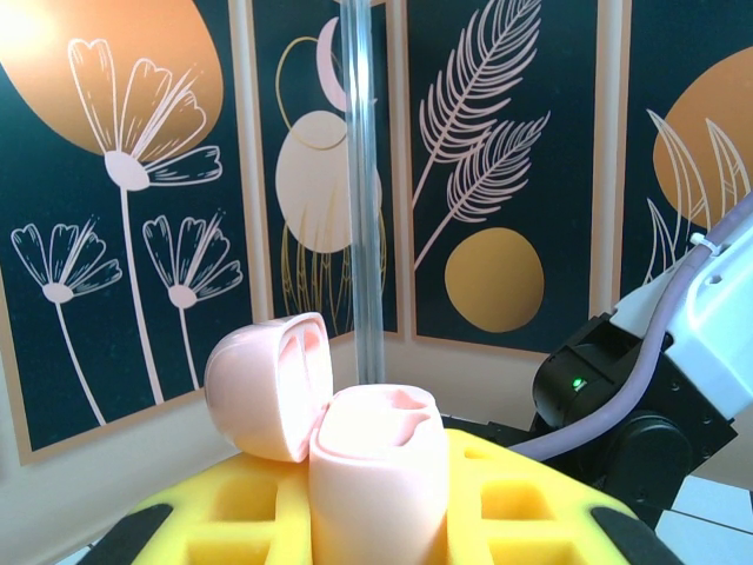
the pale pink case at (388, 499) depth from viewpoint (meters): 0.061
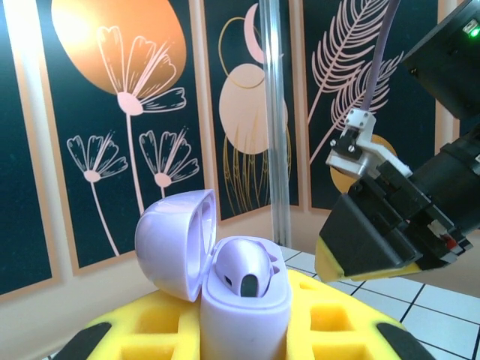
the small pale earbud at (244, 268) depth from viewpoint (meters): 0.065
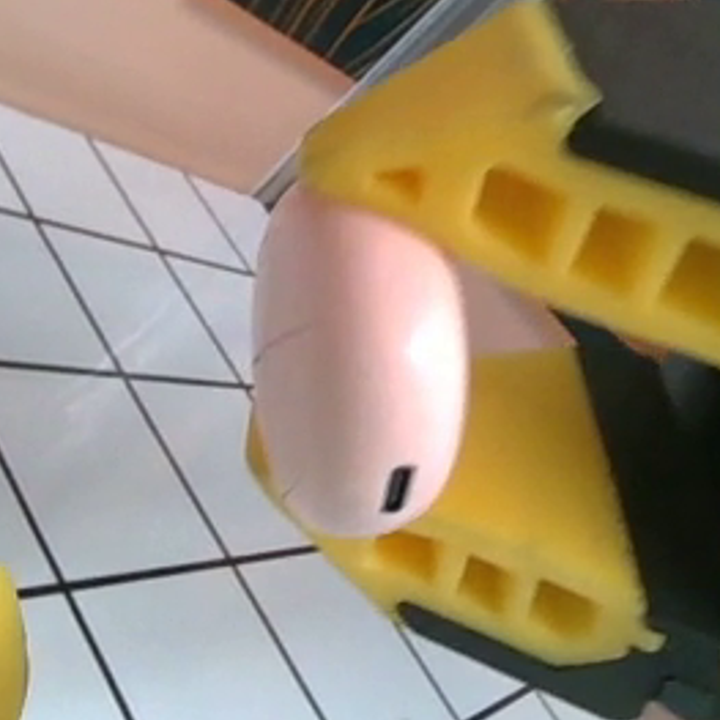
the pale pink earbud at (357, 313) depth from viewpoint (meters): 0.128
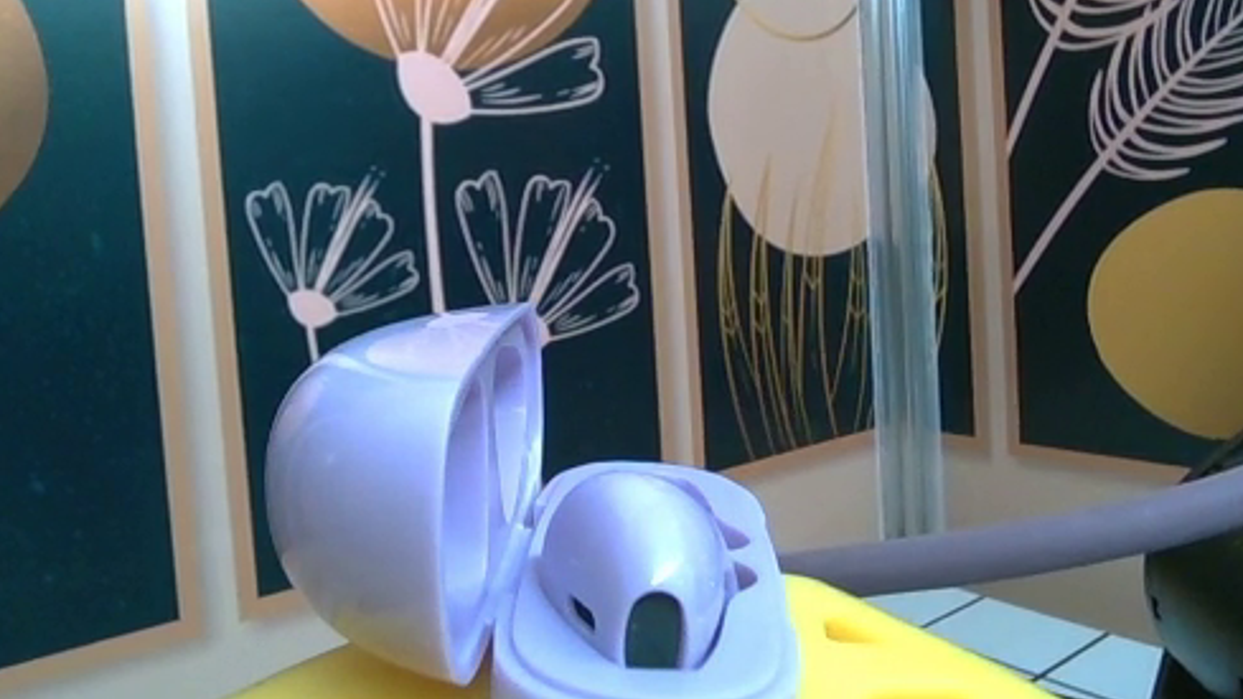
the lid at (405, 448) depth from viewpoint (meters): 0.065
